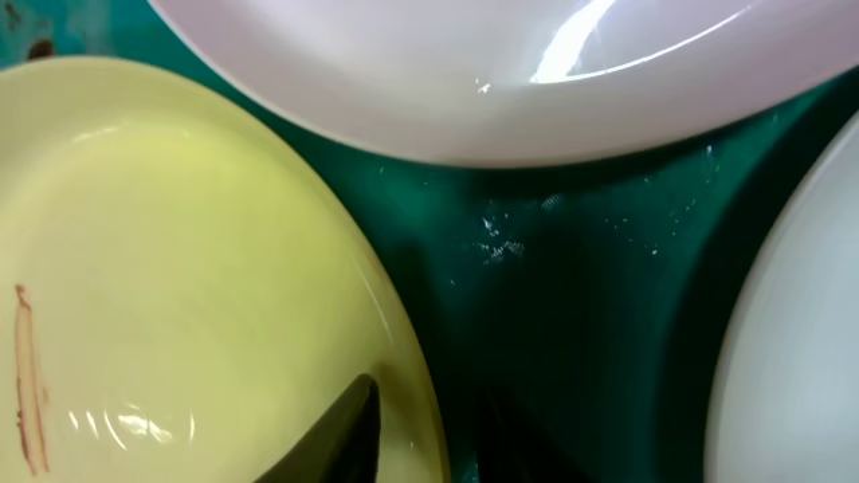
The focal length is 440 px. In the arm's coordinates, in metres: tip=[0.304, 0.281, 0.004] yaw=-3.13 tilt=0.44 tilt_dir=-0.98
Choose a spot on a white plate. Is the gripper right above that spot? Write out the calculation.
White plate: pixel (475, 82)
Spot straight below the gripper: (428, 393)
Offset right in the image ≈ 0.010 m
Offset up in the image ≈ 0.069 m
Image right, in the arm's axes = (cos(yaw), sin(yaw)) = (cos(-3.13), sin(-3.13)) = (-1.000, -0.012)
Image up, in the arm's axes = (-sin(yaw), cos(yaw)) = (0.012, -1.000)
Move = offset right × image right + offset up × image up = 0.010 × (-1.000, -0.012) + 0.069 × (0.012, -1.000) = (-0.009, -0.069) m
Target = tip + move = (0.304, 0.281) + (-0.009, -0.069) = (0.295, 0.212) m
Distance to move = √((-0.009)² + (-0.069)²) = 0.070 m
Lined up (within 0.02 m)? 0.070 ≥ 0.02, so no
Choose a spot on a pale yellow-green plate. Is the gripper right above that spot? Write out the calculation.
Pale yellow-green plate: pixel (201, 309)
Spot straight below the gripper: (428, 393)
Offset right in the image ≈ -0.063 m
Offset up in the image ≈ 0.015 m
Image right, in the arm's axes = (cos(yaw), sin(yaw)) = (cos(-3.13), sin(-3.13)) = (-1.000, -0.012)
Image up, in the arm's axes = (-sin(yaw), cos(yaw)) = (0.012, -1.000)
Move = offset right × image right + offset up × image up = -0.063 × (-1.000, -0.012) + 0.015 × (0.012, -1.000) = (0.063, -0.014) m
Target = tip + move = (0.304, 0.281) + (0.063, -0.014) = (0.367, 0.267) m
Distance to move = √(0.063² + (-0.014)²) = 0.065 m
Lined up (within 0.02 m)? 0.065 ≥ 0.02, so no
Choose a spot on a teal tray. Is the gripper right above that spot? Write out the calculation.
Teal tray: pixel (568, 269)
Spot straight below the gripper: (428, 393)
Offset right in the image ≈ 0.029 m
Offset up in the image ≈ 0.030 m
Image right, in the arm's axes = (cos(yaw), sin(yaw)) = (cos(-3.13), sin(-3.13)) = (-1.000, -0.012)
Image up, in the arm's axes = (-sin(yaw), cos(yaw)) = (0.012, -1.000)
Move = offset right × image right + offset up × image up = 0.029 × (-1.000, -0.012) + 0.030 × (0.012, -1.000) = (-0.029, -0.030) m
Target = tip + move = (0.304, 0.281) + (-0.029, -0.030) = (0.275, 0.251) m
Distance to move = √((-0.029)² + (-0.030)²) = 0.042 m
Lined up (within 0.02 m)? 0.042 ≥ 0.02, so no
